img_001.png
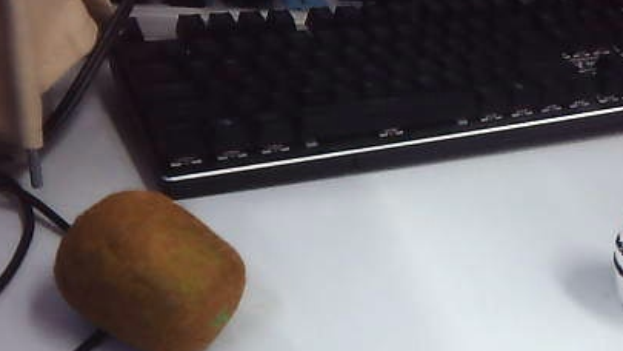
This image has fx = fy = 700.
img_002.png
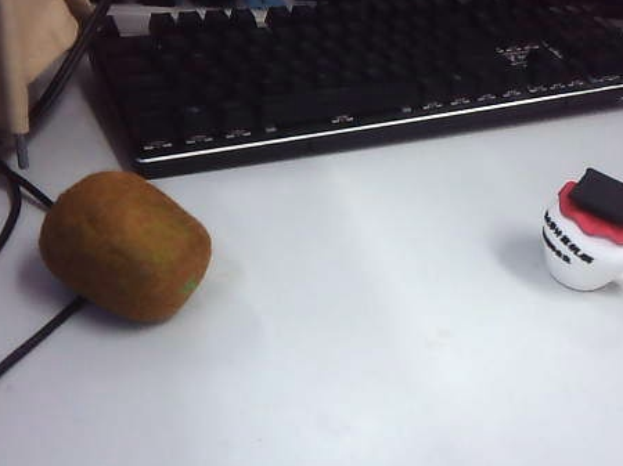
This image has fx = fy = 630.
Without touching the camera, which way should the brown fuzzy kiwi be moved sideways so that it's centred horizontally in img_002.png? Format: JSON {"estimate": "right"}
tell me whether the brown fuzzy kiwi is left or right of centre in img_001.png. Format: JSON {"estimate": "left"}
